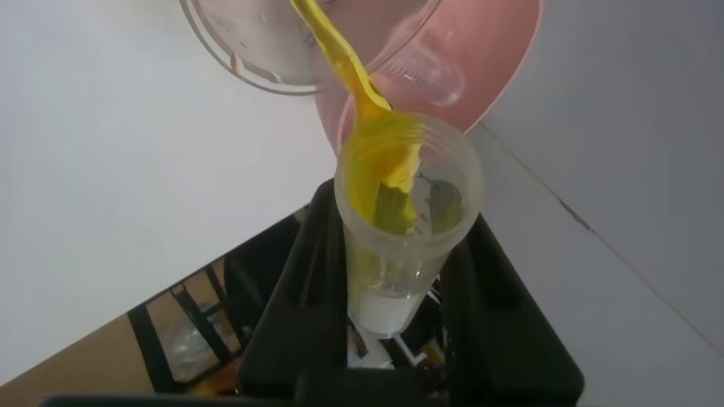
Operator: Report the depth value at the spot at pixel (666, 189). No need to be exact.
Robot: Looks like 28 centimeters.
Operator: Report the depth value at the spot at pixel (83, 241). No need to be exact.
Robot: Estimated at 25 centimeters.
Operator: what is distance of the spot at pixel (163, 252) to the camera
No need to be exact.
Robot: Around 31 centimeters.
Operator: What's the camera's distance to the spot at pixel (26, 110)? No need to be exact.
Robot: It's about 17 centimeters away.
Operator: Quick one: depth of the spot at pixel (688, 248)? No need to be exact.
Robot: That's 29 centimeters.
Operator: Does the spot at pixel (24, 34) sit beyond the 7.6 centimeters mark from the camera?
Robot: yes
